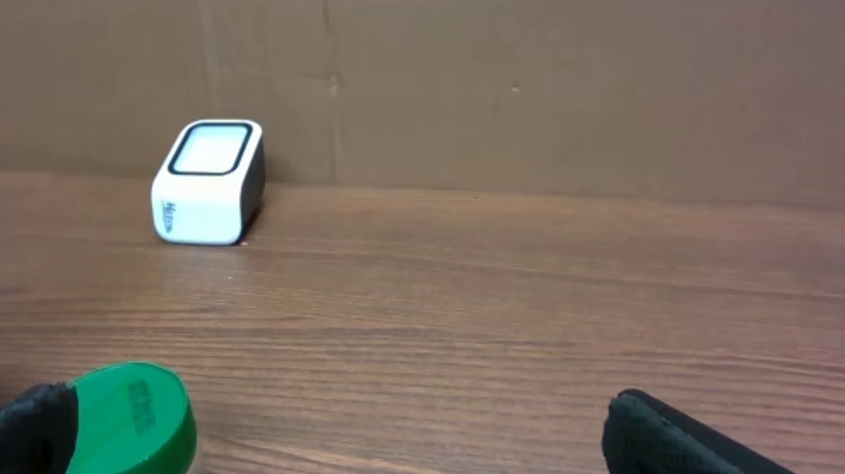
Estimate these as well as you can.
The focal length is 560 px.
end effector lateral offset to the green-lidded jar at [135, 473]	8 centimetres to the left
gripper-frame up/down to the green-lidded jar at [135, 473]	11 centimetres down
